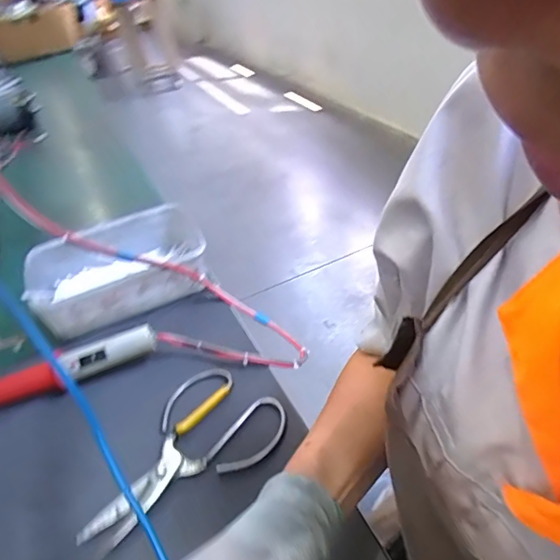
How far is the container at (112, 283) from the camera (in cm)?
62.6
